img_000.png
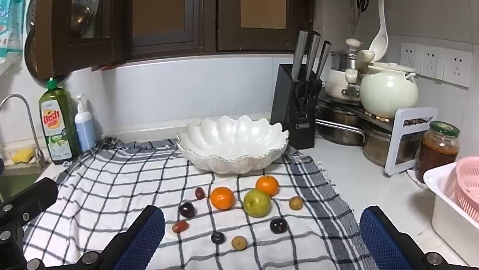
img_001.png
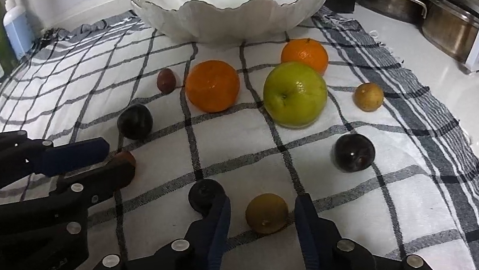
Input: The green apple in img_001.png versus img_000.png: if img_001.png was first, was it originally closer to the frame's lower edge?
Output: No.
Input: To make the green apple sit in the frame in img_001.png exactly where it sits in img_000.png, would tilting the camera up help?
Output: Yes.
